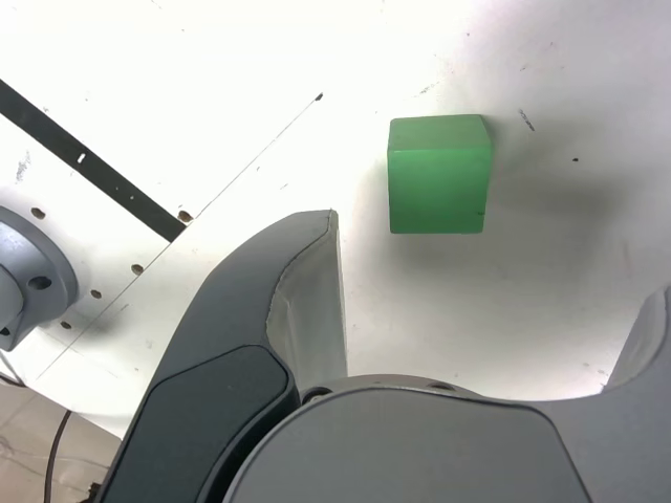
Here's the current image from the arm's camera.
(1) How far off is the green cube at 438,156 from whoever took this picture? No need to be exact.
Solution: About 16 cm.
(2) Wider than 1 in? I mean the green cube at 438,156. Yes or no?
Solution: Yes.
